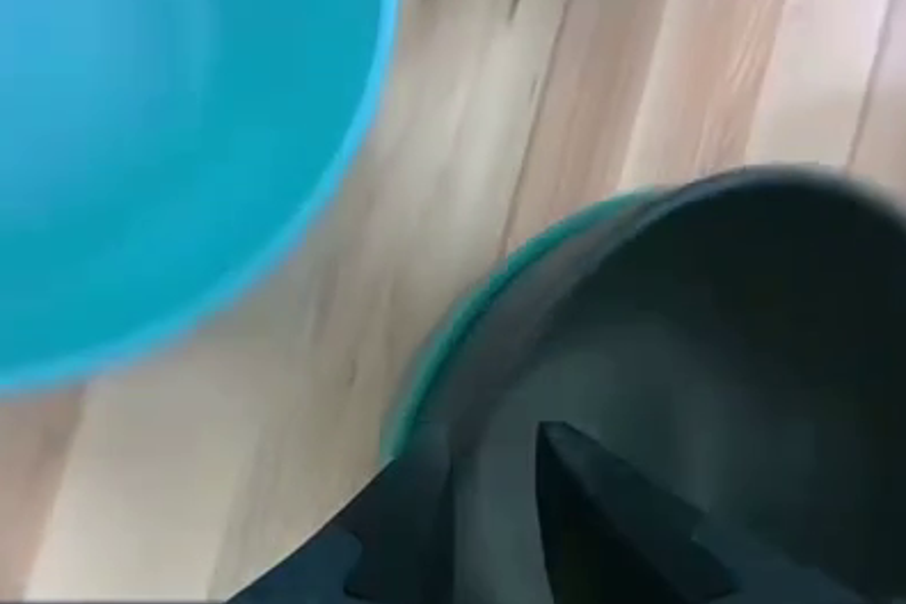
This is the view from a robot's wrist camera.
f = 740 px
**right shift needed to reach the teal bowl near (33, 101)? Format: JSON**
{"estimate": false}

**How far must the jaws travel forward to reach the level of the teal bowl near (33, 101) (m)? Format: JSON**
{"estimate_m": 0.088}

